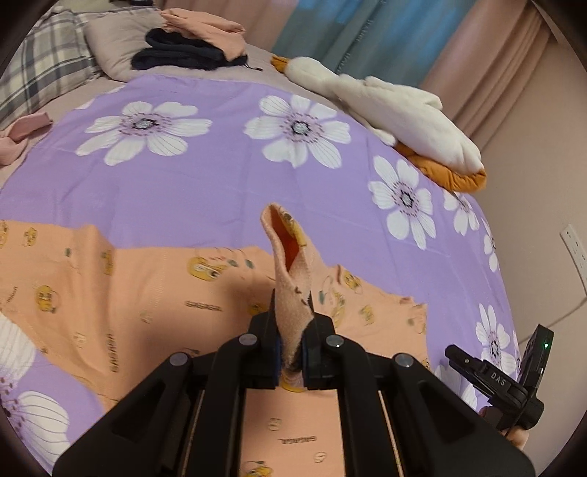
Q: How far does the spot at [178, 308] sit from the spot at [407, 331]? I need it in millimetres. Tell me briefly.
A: About 284 millimetres, straight-line.
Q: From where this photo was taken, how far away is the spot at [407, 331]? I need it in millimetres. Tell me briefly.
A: Close to 266 millimetres.
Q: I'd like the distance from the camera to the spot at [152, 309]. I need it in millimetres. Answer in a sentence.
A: Its depth is about 164 millimetres.
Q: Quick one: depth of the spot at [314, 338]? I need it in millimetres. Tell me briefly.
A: Estimated at 76 millimetres.
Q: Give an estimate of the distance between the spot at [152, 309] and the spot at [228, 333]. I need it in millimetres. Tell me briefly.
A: About 73 millimetres.
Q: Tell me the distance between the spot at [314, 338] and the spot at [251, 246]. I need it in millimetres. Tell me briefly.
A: Around 181 millimetres, point to point.
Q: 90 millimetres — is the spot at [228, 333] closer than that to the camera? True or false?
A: False.
